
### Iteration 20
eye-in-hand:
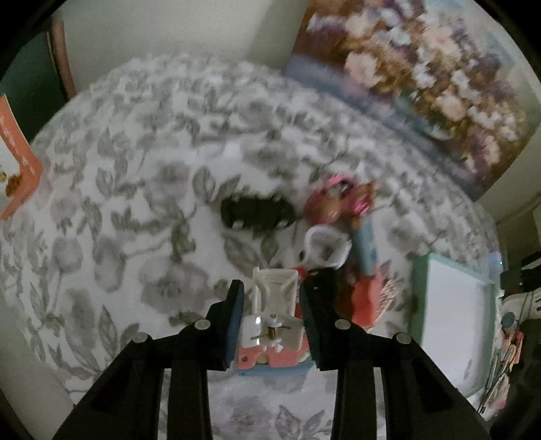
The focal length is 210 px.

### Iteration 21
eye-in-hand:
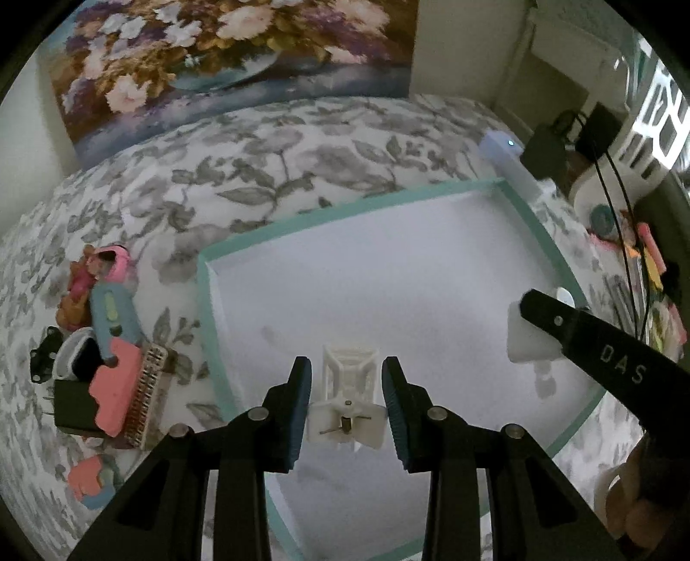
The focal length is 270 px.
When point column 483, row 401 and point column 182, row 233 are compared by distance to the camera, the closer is point column 483, row 401.
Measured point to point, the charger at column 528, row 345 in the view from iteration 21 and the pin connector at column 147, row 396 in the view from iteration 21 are 24.7 centimetres apart.
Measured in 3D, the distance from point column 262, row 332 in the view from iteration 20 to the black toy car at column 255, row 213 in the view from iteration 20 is 11.5 centimetres.
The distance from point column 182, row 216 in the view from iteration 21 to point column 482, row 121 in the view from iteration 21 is 46.5 centimetres.
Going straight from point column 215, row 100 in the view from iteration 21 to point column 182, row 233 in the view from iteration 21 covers 24.6 centimetres.
